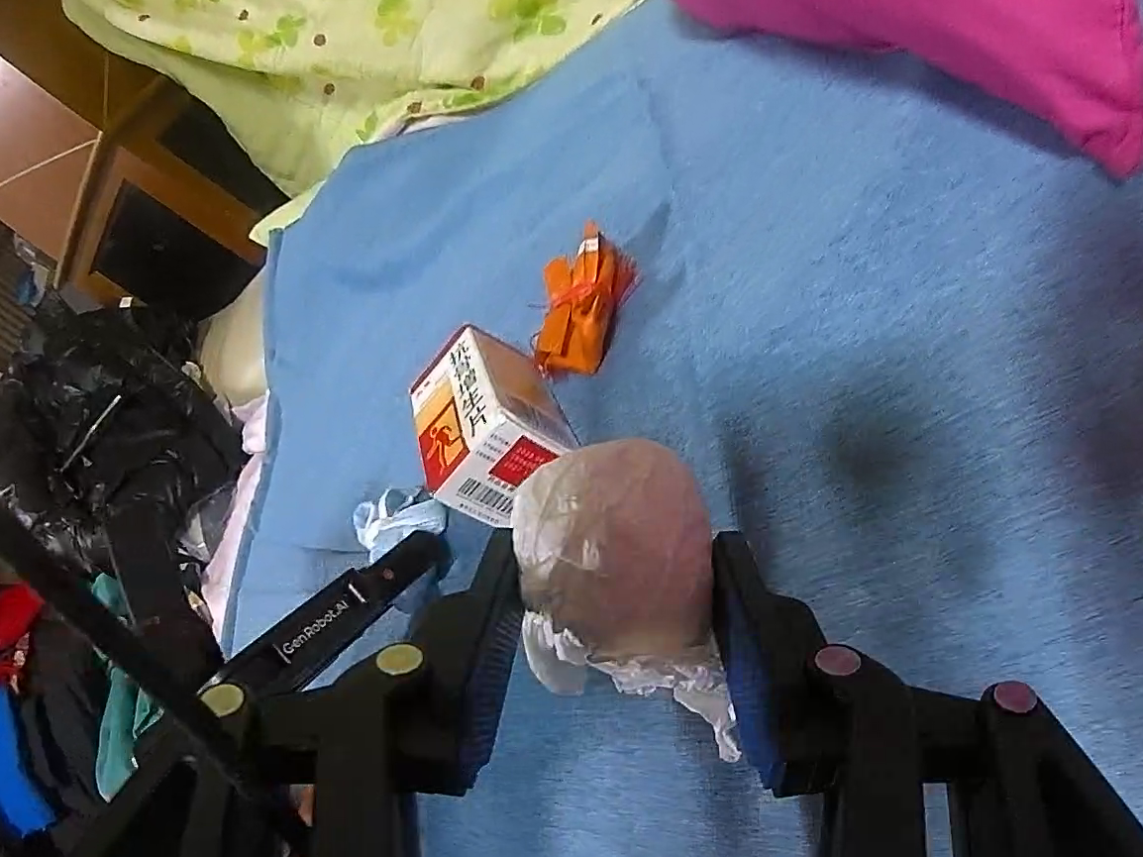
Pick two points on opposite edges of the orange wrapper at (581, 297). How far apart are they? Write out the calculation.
Real span ≈ 7.0 cm
Endpoints: (548, 377), (606, 237)
Apparent span = √((606 − 548)² + (377 − 237)²) = 152 px
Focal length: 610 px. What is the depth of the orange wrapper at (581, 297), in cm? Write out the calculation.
Depth = focal length × real span / apparent span = 610 × 7.0 / 152 = 28.1 cm
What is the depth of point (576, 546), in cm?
10.8
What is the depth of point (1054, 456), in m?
0.13
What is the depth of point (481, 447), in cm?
22.0
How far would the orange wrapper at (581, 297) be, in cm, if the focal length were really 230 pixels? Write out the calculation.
Depth = focal length × real span / apparent span = 230 × 7.0 / 152 = 10.6 cm
